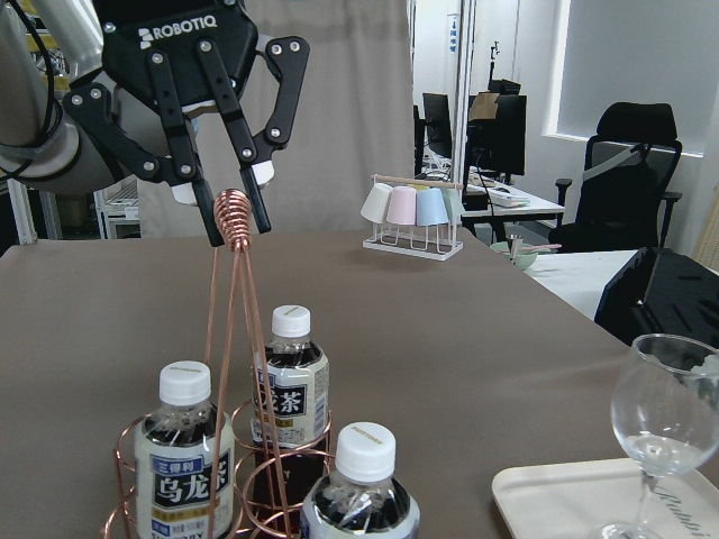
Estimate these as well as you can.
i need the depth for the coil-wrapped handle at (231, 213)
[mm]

Approx. 283 mm.

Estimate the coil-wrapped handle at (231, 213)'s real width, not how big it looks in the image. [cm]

Approx. 1.9 cm.

